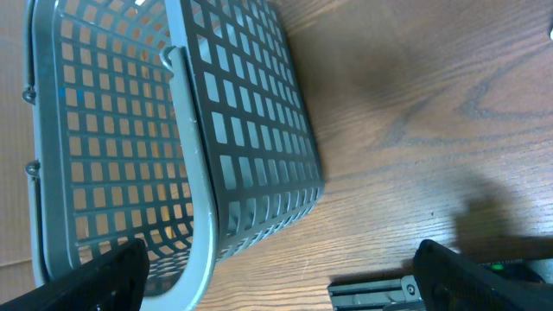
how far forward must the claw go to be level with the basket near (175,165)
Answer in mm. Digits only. 303
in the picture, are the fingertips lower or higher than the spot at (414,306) higher
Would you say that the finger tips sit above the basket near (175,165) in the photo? no
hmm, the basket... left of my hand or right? left
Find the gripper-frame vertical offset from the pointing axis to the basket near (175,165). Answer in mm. down: 127
